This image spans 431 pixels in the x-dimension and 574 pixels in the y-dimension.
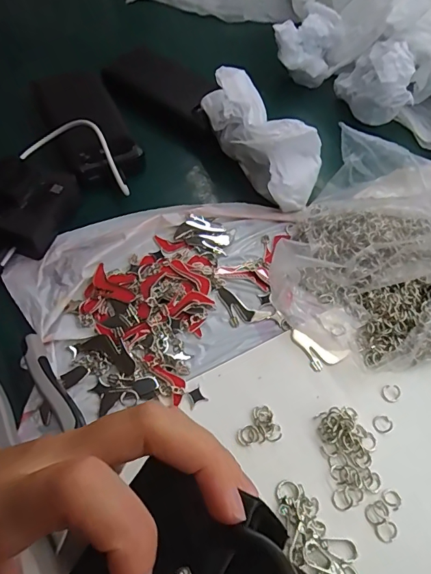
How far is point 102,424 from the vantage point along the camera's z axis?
0.511ft

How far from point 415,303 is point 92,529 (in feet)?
0.997

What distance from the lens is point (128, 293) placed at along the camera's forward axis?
1.138ft

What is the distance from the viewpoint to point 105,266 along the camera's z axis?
363 mm

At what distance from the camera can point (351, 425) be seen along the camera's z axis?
0.969ft

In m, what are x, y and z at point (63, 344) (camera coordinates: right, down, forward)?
(-0.117, 0.045, 0.327)

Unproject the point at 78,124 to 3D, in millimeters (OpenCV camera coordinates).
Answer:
(-124, -147, 381)

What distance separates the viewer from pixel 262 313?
13.89 inches

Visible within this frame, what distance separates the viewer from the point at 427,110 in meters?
0.500

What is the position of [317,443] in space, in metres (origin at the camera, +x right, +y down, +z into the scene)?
(0.072, 0.111, 0.299)

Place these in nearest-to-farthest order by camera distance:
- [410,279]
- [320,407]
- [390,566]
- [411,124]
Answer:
[390,566] → [320,407] → [410,279] → [411,124]

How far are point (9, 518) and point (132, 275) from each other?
24.3 cm

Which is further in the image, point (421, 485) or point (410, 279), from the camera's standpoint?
point (410, 279)

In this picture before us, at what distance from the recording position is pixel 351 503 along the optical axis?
0.912ft

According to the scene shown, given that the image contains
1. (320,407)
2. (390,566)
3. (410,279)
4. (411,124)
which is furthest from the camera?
(411,124)

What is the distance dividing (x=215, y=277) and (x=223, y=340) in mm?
58

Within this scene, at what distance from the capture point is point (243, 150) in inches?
16.54

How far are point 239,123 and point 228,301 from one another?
17.9 cm

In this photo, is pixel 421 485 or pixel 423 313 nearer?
pixel 421 485

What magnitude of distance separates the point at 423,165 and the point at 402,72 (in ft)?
0.308

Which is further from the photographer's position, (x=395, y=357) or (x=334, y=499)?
(x=395, y=357)

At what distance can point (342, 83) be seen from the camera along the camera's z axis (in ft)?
1.603

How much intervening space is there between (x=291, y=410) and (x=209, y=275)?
0.129 meters
